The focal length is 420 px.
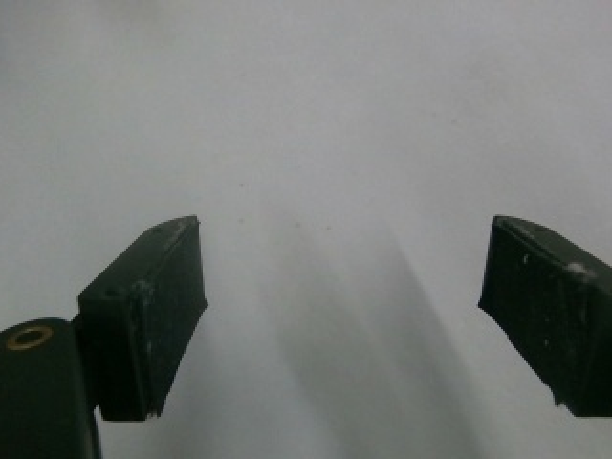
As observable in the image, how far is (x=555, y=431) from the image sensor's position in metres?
0.118

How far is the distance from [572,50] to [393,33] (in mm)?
75

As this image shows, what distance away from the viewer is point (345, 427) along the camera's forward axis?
0.389 feet

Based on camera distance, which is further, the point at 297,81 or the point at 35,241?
the point at 297,81

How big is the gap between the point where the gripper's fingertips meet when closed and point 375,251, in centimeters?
2.8

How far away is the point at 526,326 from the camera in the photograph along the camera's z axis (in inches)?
3.24

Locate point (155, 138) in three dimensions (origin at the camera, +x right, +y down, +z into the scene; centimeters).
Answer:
(-5.5, -3.3, 15.5)

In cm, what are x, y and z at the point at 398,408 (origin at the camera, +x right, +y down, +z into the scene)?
(2.7, 5.2, 12.0)

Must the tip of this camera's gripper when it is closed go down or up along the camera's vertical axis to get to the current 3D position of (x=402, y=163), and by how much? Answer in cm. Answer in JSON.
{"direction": "up", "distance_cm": 3.0}

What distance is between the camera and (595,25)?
171 mm

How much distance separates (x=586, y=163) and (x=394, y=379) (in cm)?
10.6

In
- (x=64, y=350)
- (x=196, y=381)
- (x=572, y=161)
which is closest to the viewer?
(x=64, y=350)

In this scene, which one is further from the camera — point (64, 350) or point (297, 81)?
point (297, 81)

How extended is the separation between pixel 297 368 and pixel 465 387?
0.051m

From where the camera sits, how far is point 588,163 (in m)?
0.149

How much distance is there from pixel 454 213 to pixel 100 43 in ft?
0.510

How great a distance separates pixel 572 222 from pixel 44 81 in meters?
0.205

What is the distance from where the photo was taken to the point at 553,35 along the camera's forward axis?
170mm

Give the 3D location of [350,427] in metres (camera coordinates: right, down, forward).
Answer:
(0.013, 0.057, 0.118)

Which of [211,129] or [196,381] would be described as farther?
[211,129]

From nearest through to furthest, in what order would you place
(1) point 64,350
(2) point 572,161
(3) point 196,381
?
(1) point 64,350
(3) point 196,381
(2) point 572,161

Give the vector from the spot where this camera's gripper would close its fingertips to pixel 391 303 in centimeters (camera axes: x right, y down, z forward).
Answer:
(1.4, 1.7, 2.0)

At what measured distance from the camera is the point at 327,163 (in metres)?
0.149

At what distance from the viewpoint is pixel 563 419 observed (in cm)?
11.9

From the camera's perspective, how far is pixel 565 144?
151 millimetres

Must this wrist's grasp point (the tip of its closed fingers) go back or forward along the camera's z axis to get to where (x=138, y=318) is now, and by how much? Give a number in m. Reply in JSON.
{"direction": "back", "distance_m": 0.044}

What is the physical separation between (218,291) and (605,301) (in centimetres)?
10.2
